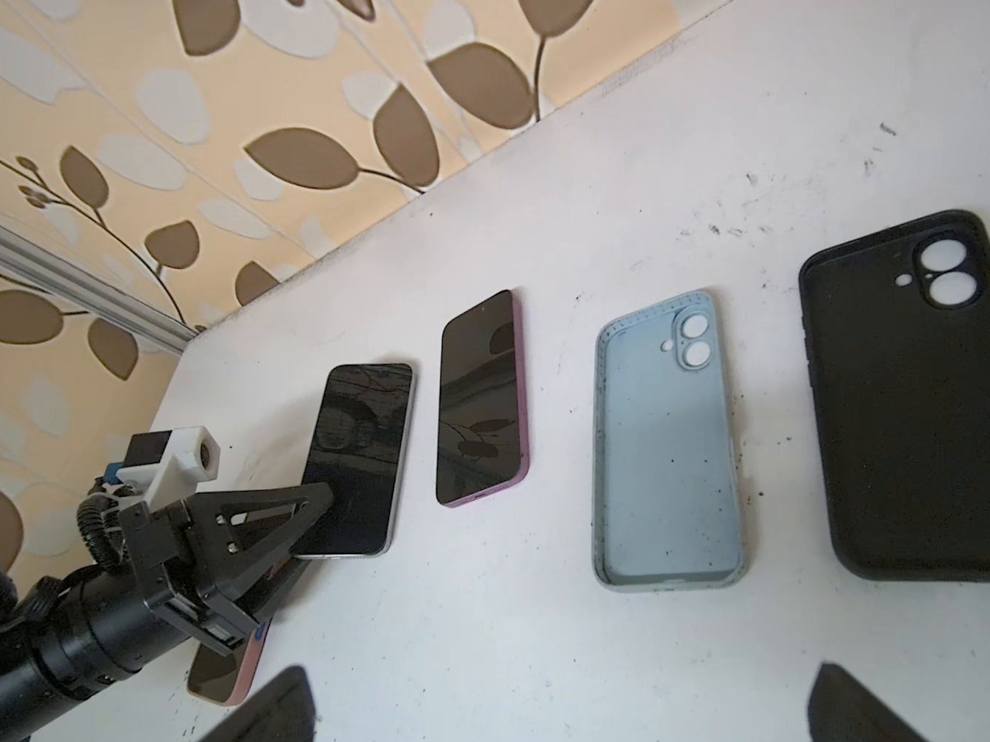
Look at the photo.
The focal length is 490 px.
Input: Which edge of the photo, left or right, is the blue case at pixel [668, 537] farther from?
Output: left
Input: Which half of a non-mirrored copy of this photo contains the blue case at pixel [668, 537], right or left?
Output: right
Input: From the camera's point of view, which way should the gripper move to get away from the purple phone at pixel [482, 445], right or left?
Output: right
